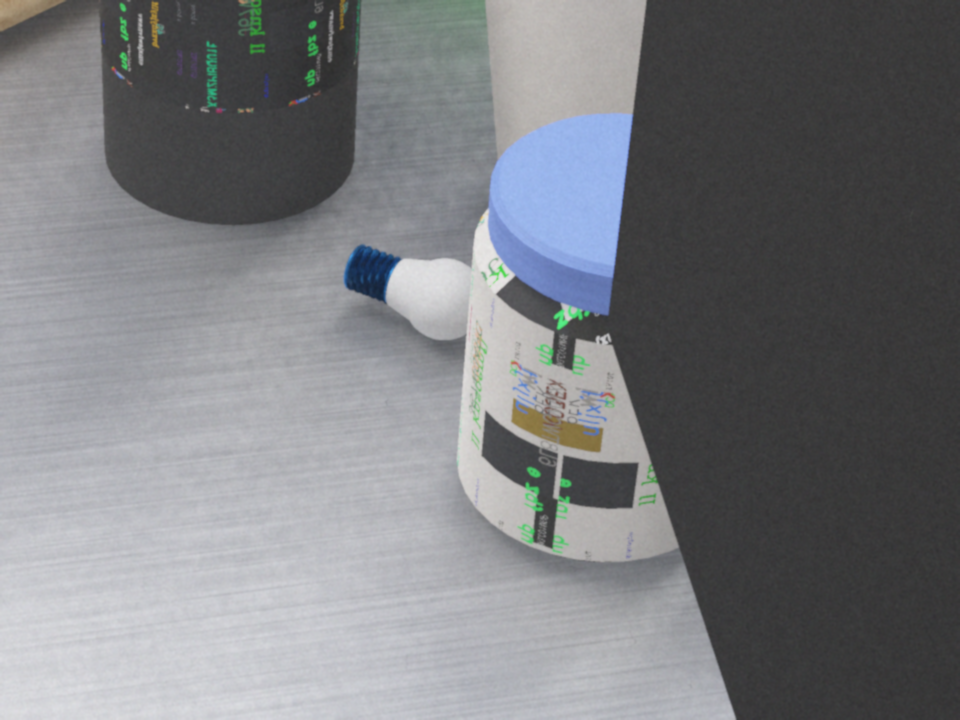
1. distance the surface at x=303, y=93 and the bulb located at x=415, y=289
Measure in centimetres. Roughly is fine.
7
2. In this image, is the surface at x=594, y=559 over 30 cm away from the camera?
yes
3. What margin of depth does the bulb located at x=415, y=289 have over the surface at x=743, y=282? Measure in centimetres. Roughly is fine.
30
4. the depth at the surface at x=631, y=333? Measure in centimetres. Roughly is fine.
52
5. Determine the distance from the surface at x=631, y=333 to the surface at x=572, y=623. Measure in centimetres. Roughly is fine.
16
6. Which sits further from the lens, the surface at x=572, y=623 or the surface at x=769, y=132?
surface at x=572, y=623
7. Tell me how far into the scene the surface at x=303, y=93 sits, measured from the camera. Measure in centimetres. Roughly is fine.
76
